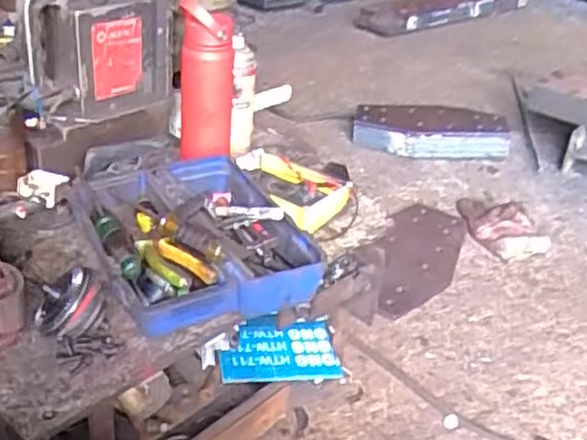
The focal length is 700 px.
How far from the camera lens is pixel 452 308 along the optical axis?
4.496 ft

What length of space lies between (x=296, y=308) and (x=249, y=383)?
7.89 inches

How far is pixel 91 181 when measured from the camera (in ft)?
3.017

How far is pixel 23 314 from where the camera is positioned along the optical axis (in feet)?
2.475

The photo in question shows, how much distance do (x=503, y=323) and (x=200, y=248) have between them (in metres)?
0.779

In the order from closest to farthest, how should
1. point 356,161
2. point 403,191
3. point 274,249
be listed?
point 274,249 < point 403,191 < point 356,161

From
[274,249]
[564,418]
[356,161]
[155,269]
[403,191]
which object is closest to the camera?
[155,269]

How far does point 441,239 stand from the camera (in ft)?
5.125

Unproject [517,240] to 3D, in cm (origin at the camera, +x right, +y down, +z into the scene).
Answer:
(49.5, 4.6, 158.9)

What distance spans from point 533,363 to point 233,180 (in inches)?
26.02

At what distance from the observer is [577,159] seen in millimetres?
1933

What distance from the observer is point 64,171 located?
997mm

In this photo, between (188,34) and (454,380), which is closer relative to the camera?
(188,34)

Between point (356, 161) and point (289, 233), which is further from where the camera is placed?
point (356, 161)

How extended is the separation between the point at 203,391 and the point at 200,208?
0.891 feet

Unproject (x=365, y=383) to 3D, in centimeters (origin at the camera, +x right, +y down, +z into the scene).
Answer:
(11.7, 26.9, 117.1)

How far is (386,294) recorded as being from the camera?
1.357 metres

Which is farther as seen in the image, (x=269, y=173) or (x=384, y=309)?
(x=384, y=309)

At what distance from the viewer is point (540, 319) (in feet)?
4.537

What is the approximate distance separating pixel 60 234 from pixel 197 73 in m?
0.296

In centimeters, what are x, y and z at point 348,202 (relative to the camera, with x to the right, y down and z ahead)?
(8.2, -2.6, 104.9)

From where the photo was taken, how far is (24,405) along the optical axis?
0.682 meters

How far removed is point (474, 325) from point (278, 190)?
537 millimetres
